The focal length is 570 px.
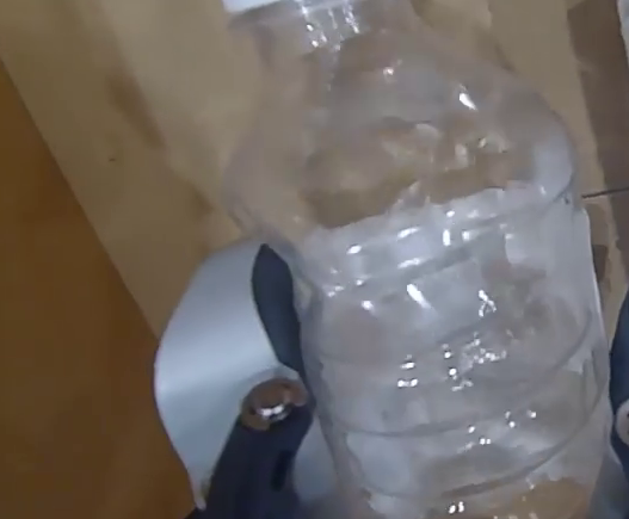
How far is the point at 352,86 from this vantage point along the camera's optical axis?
0.097 meters

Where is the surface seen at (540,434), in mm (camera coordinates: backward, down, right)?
(-95, 31, 39)

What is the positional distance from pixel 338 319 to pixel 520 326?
0.101 ft

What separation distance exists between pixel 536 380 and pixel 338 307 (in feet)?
0.118

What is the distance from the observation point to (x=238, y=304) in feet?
0.345

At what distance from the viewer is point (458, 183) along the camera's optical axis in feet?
0.291

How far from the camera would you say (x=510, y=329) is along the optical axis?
0.296ft

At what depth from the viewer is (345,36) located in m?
0.098

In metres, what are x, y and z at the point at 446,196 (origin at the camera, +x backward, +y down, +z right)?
(-0.089, -0.010, 0.020)

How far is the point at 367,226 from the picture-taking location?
9.2 centimetres

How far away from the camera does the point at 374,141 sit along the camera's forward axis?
94mm

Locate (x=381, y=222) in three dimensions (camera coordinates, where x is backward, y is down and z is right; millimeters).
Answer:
(-91, -6, 10)

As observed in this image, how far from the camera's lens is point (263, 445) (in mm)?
87

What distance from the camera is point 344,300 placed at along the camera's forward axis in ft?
0.318
